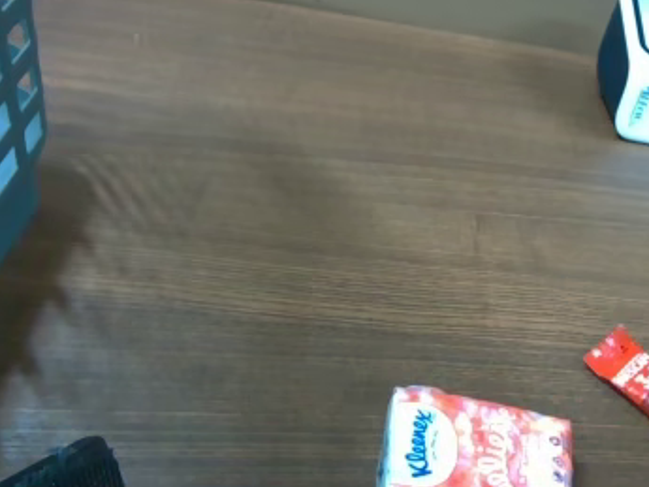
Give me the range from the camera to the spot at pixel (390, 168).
0.403 m
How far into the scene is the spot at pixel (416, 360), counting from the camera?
0.289 m
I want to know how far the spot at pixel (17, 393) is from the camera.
0.266 m
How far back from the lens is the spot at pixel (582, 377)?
0.286 m
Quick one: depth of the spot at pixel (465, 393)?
0.276 m
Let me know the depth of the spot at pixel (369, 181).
0.390 m
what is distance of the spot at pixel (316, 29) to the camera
0.550 m
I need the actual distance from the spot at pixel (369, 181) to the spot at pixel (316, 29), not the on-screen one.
0.222 m
